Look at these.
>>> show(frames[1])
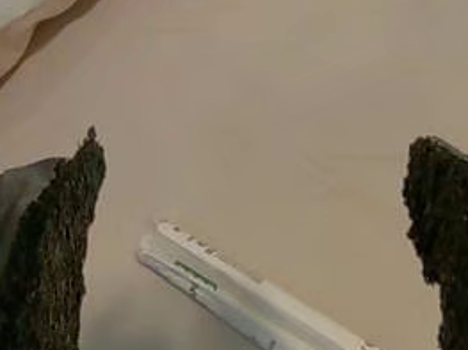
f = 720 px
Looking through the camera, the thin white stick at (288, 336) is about 319 mm away.
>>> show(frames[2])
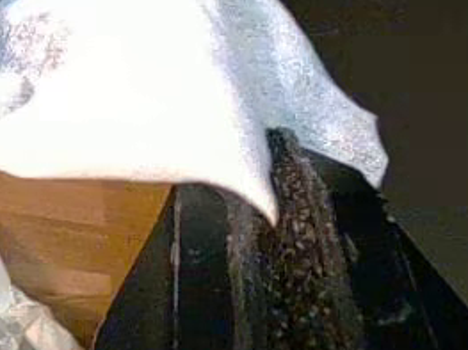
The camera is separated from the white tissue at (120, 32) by 93 mm.
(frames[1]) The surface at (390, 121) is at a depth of 362 mm.
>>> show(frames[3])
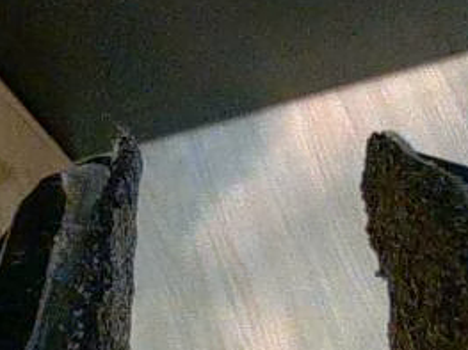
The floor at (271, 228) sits 704 mm from the camera.
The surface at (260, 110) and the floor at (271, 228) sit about 119 mm from each other.
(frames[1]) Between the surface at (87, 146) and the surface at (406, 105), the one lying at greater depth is the surface at (406, 105).
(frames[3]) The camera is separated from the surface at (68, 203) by 82 mm.
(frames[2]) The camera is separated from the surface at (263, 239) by 77 mm.
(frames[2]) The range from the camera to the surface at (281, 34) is 111 mm.
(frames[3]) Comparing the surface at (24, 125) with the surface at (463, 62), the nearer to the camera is the surface at (24, 125).
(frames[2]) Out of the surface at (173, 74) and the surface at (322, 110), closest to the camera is the surface at (173, 74).
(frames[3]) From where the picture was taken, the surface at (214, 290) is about 691 mm away.
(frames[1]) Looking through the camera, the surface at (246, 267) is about 340 mm away.
